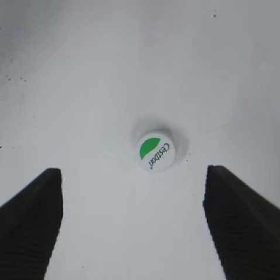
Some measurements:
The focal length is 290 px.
Query: Would you mind estimating how wide the cap at (155, 152) is?
Result: ~1.0 inches
Query: please estimate depth for the cap at (155, 152)
Result: ~8.1 inches
